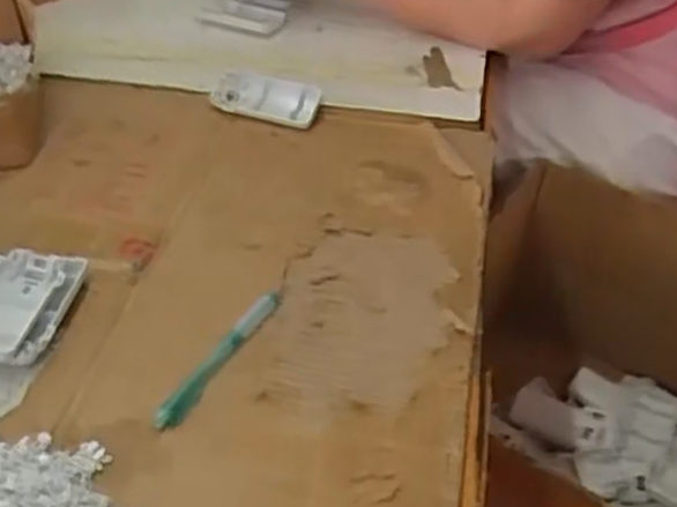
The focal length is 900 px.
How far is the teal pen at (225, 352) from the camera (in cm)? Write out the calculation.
Edges: (274, 291), (157, 429)
Physical span across the line of sight ≈ 11.6 cm
Span in pixels = √((274 - 157)² + (429 - 291)²) = 181 px
Distance from the camera = focal length · physical span / span in pixels = 900 · 11.6 / 181 = 57.7 cm
